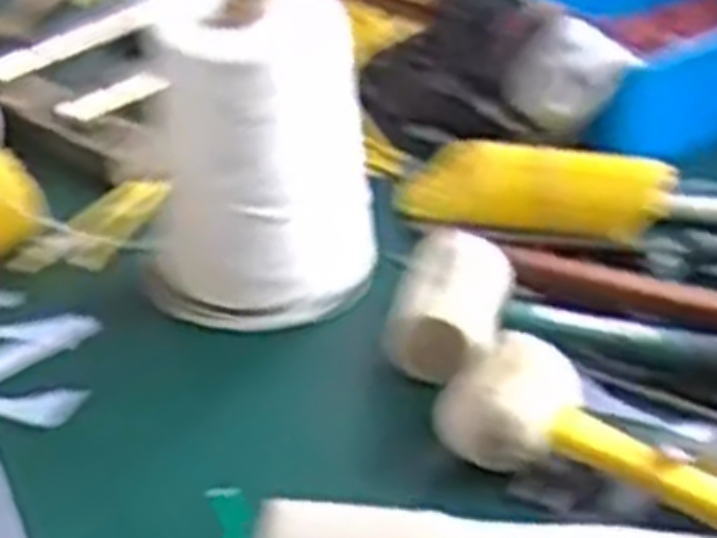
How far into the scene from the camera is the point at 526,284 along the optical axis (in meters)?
0.75

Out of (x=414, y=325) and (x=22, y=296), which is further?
(x=22, y=296)

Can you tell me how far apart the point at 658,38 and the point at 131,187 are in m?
0.39

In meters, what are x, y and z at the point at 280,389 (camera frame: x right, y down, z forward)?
(-0.042, 0.065, 0.730)

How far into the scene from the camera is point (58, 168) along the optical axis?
904 mm

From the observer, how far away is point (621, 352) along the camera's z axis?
2.262ft

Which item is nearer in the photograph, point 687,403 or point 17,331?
point 687,403

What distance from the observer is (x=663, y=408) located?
0.67 m

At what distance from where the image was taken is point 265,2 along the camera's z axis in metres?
0.70

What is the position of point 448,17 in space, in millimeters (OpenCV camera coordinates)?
(62, -173, 909)

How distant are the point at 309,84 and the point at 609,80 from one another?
203mm

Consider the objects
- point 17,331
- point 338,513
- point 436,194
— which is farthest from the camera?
point 436,194

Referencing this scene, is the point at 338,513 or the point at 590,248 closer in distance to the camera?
the point at 338,513

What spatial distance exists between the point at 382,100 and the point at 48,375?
13.40 inches

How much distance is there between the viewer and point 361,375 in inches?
28.48

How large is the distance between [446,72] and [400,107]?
0.06 meters

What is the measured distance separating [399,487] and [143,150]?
31.1 cm

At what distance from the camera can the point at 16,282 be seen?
79.2cm

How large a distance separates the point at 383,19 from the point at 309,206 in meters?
0.38

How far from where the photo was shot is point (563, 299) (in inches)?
28.69

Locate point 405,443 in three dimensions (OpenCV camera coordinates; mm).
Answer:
(24, 88, 675)

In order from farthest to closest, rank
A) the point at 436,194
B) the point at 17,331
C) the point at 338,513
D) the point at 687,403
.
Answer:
the point at 436,194 > the point at 17,331 > the point at 687,403 > the point at 338,513

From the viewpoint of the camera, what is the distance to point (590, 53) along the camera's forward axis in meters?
0.80
